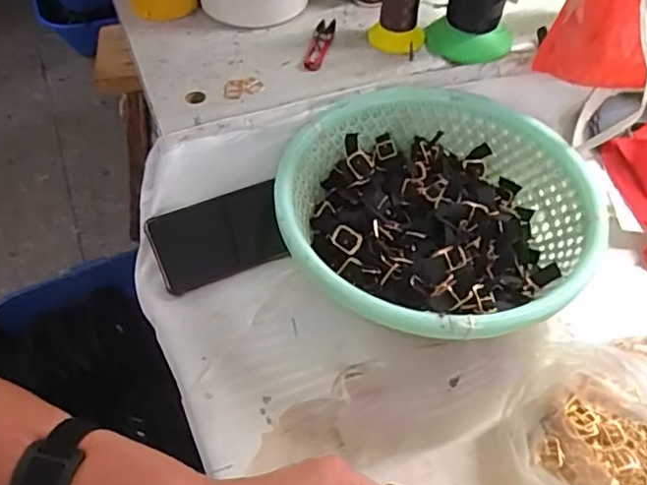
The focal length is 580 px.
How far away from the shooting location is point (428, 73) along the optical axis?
2.010 ft

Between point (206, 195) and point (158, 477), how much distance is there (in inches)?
12.63

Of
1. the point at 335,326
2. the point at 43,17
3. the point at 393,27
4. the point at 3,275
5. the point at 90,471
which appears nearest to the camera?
the point at 90,471

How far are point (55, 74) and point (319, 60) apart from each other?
5.959 ft

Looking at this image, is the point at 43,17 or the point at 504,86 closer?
the point at 504,86

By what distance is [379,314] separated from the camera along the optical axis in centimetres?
42.9

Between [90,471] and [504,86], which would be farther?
[504,86]

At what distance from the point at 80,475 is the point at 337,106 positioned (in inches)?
15.79

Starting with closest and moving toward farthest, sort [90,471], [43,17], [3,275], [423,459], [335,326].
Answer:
[90,471], [423,459], [335,326], [3,275], [43,17]

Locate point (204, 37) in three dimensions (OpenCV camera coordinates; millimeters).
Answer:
(-139, -237, 676)

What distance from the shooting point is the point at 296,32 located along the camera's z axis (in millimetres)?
682

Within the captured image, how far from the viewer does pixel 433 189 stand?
1.822 ft

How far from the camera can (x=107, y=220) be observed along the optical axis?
1.71 m

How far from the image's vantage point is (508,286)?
48.4 cm

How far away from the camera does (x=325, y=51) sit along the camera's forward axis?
25.41 inches

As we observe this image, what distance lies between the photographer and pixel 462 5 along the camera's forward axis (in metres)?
0.61

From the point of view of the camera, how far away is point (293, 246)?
466 millimetres

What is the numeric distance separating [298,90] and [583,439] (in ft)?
1.32

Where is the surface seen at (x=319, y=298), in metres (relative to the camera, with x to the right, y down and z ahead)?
(-0.005, 0.052, 0.541)

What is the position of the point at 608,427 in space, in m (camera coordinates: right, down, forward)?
(0.214, 0.139, 0.444)

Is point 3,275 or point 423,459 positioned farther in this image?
point 3,275

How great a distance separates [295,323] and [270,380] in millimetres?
63

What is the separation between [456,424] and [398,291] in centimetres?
11.4
